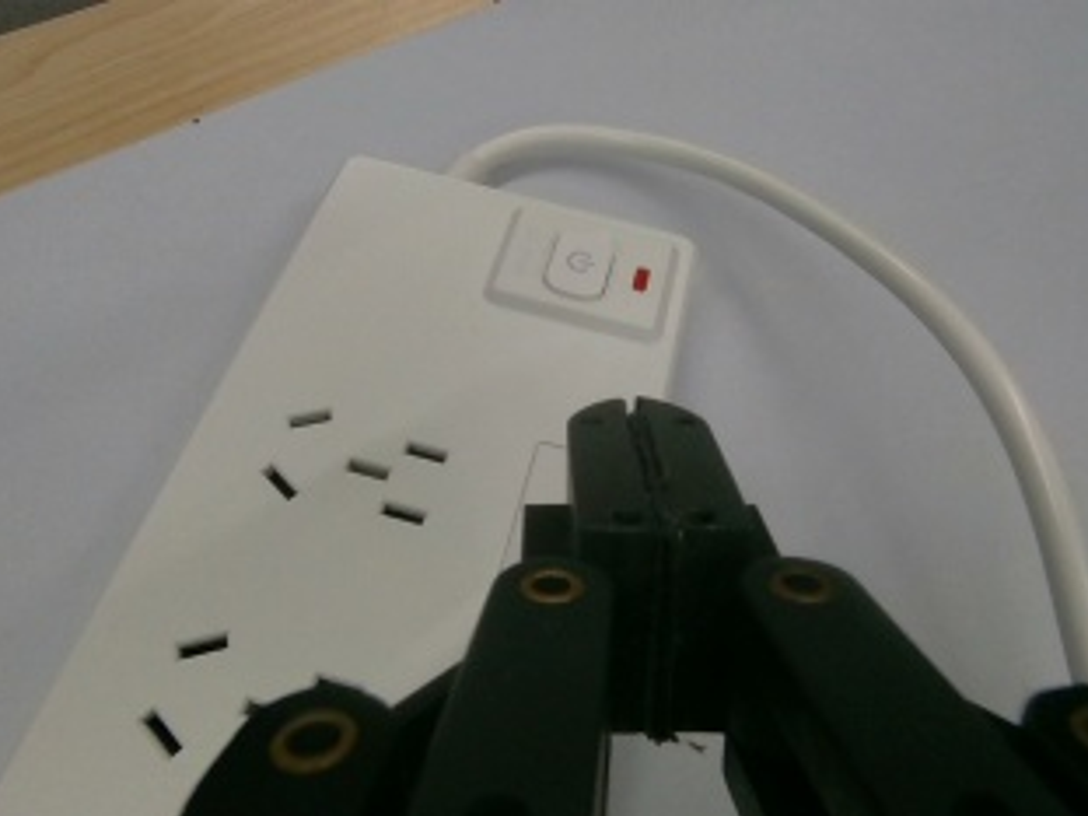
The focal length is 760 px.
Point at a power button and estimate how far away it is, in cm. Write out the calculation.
Position in the image: (582, 260)
Edge pixels: (547, 266), (610, 266)
Size in pixels = 610 − 547 = 63 px
Actual size ≈ 1.4 cm
Distance from the camera = focal length × actual size ÷ size in pixels = 760 × 1.4 ÷ 63 = 16.9 cm
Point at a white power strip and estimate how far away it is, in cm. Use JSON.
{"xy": [474, 309], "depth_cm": 15.9}
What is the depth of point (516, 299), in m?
0.16
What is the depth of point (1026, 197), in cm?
22.8
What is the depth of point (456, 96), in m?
0.23
